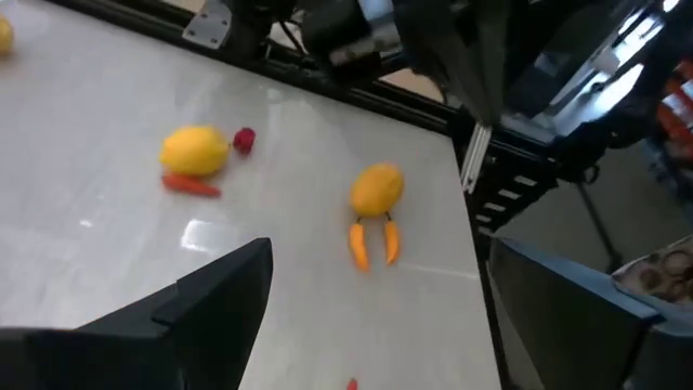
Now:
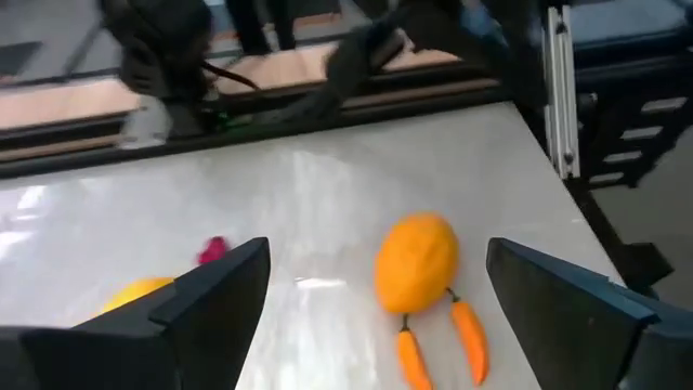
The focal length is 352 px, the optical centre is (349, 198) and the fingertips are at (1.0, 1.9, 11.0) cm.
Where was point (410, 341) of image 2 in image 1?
[361, 227]
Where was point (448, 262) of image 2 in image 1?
[397, 194]
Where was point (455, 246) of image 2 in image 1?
[402, 187]
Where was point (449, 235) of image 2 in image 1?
[402, 180]
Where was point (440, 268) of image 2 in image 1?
[392, 194]
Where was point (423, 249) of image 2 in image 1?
[389, 179]
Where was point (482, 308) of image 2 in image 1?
[402, 230]
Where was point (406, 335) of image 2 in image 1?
[358, 225]
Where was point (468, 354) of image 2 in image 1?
[386, 249]
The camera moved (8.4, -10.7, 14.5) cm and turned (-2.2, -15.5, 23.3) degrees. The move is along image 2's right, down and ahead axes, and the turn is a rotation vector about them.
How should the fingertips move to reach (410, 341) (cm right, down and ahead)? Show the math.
Match in image 1: (361, 227)
Lens distortion: small
Without the rotation = (361, 227) rotated by (2.2, 15.5, -23.3) degrees = (465, 188)
Disparity in y = 188 − 341 = -153 px
Pixels from centre = 188 − 198 = -10 px
Depth = (focal length × move down − pixels from centre × move ahead) / disparity = (352 × (-10.7) − (-10) × 14.5) / (-153) = (-3766.4 − (-145)) / (-153) = -3621.4 / (-153) = 23.7 cm
Right of the camera = (x − centre x) × depth / focal length = (410 − 349) × 23.7 / 352 = 4.1 cm
Down from the camera = (y − centre y) × depth / focal length = (341 − 198) × 23.7 / 352 = 9.6 cm
From the fingertips = (right, down, depth) − fingertips = (4.1, 9.6, 23.7) − (1.0, 1.9, 11.0) = (3.1, 7.7, 12.7) cm
Is that point where the fingertips would close? no
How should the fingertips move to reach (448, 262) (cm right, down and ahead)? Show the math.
Match in image 1: (397, 194)
Lens distortion: small
Without the rotation = (397, 194) rotated by (2.2, 15.5, -23.3) degrees = (489, 140)
Disparity in y = 140 − 262 = -122 px
Pixels from centre = 140 − 198 = -58 px
Depth = (focal length × move down − pixels from centre × move ahead) / disparity = (352 × (-10.7) − (-58) × 14.5) / (-122) = (-3766.4 − (-841)) / (-122) = -2925.4 / (-122) = 24.0 cm
Right of the camera = (x − centre x) × depth / focal length = (448 − 349) × 24.0 / 352 = 6.8 cm
Down from the camera = (y − centre y) × depth / focal length = (262 − 198) × 24.0 / 352 = 4.4 cm
From the fingertips = (right, down, depth) − fingertips = (6.8, 4.4, 24.0) − (1.0, 1.9, 11.0) = (5.8, 2.5, 13.0) cm
Is that point where the fingertips would close? no
